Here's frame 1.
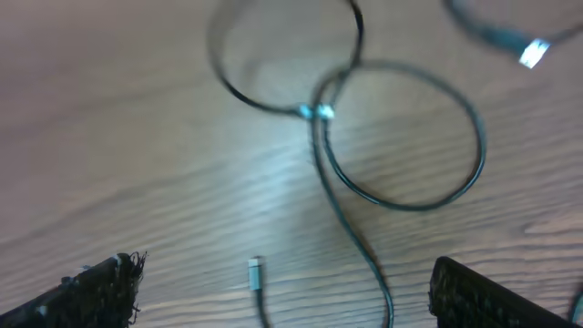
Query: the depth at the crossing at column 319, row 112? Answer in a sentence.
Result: I'd estimate 0.278 m.
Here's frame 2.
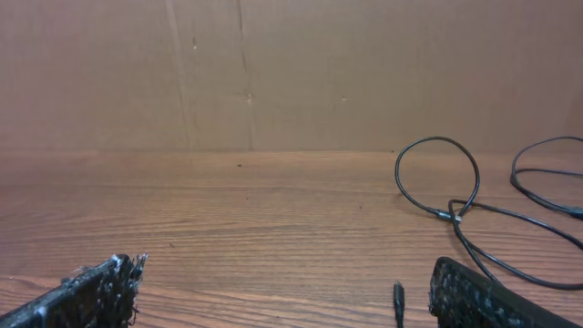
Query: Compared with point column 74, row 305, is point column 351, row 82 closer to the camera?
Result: no
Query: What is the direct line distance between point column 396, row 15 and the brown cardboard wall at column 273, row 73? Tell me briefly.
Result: 0.244 m or so.
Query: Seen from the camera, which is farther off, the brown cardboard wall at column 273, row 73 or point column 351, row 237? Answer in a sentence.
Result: It would be the brown cardboard wall at column 273, row 73.
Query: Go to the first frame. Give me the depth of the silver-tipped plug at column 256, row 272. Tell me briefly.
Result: Close to 0.284 m.
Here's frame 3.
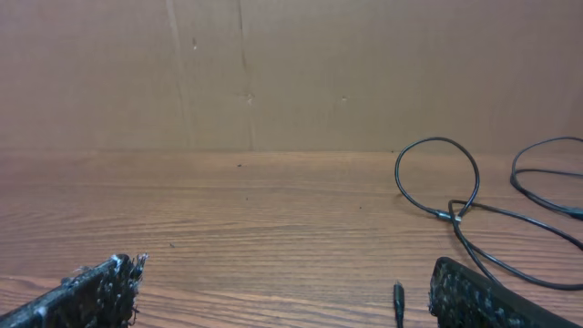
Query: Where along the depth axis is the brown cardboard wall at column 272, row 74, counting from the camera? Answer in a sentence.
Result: Its depth is about 0.585 m.
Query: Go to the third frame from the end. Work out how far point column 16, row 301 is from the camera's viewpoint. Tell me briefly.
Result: 0.319 m or so.
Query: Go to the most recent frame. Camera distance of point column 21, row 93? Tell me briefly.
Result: Somewhere near 0.678 m.
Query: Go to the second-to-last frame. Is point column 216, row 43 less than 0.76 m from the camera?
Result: yes
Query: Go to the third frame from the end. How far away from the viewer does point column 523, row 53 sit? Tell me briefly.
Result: Approximately 0.255 m.
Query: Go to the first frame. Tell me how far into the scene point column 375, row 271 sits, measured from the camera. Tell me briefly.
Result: Approximately 0.269 m.
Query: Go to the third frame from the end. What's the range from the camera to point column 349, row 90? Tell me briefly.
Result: 0.274 m.
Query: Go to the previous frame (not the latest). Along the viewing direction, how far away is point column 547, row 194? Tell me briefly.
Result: About 0.443 m.
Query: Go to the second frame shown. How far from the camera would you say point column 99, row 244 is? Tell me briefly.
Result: Estimated at 0.394 m.
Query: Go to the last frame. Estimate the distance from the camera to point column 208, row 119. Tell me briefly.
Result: Maybe 0.642 m.
